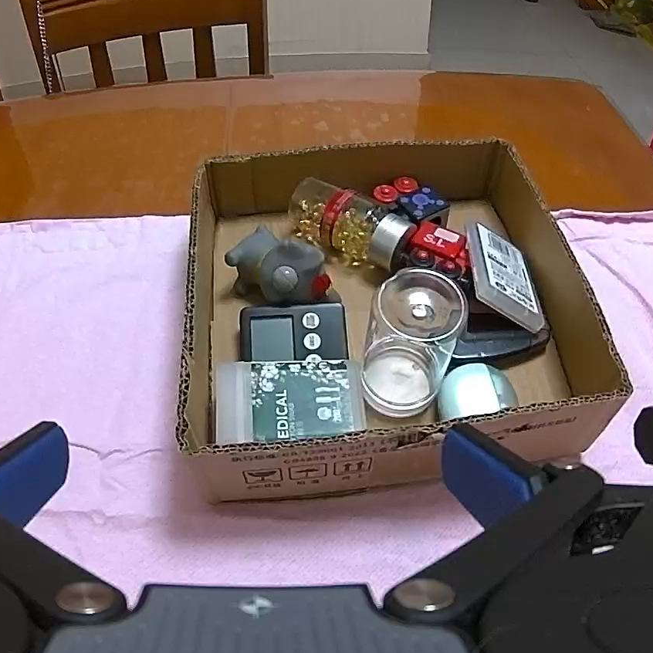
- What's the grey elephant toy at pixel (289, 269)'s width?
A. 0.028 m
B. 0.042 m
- B.
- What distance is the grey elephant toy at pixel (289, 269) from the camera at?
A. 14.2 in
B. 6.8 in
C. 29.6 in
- A.
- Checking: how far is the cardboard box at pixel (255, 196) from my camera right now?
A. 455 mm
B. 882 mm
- A.
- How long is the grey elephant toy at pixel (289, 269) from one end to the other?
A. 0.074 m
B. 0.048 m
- A.
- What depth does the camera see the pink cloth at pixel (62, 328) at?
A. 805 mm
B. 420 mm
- B.
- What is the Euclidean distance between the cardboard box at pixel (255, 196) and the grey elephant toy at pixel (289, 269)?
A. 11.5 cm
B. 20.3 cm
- A.
